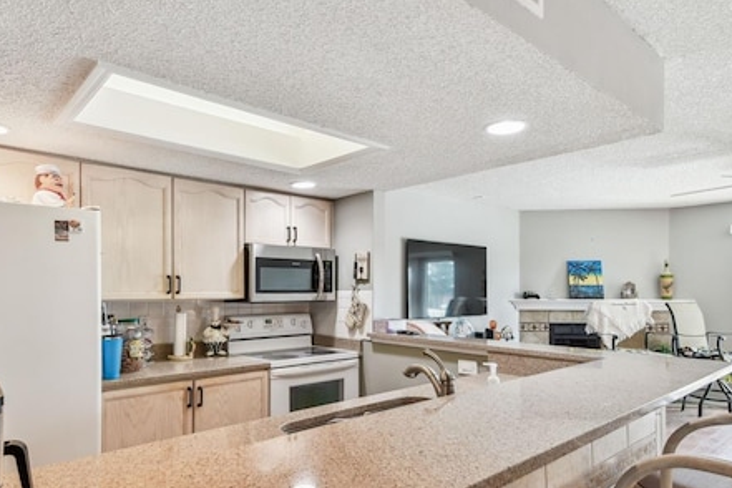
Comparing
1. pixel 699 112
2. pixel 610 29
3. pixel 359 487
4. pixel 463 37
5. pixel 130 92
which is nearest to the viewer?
pixel 359 487

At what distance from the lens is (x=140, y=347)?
8.50 ft

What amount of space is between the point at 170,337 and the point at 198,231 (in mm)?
757

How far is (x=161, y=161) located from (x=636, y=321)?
5.37m

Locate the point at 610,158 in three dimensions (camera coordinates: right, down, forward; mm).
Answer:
(1747, -607, 3646)

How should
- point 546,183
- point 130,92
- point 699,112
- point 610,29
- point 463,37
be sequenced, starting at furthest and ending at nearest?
point 546,183, point 699,112, point 130,92, point 610,29, point 463,37

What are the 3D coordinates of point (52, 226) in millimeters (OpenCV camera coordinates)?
(-1330, -73, 1898)

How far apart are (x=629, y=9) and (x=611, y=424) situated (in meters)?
1.34

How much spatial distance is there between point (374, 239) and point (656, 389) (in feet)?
7.16

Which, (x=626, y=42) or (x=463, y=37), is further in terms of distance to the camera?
(x=626, y=42)

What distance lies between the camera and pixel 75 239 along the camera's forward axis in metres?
1.96

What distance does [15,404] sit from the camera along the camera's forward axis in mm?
1738

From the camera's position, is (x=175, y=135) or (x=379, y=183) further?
(x=379, y=183)

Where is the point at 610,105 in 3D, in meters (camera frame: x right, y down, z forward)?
(0.88, -0.50, 1.85)

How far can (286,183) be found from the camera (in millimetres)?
3203

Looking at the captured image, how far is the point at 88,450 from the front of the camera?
1919 millimetres

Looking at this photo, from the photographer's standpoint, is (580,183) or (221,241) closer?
(221,241)

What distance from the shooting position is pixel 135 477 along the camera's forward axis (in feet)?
2.75

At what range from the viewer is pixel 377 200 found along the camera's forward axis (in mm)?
3596

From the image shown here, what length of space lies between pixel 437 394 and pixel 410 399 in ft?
0.62

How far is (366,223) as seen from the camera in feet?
11.8

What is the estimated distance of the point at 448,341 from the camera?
3.03 m

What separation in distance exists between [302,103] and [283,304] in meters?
2.21
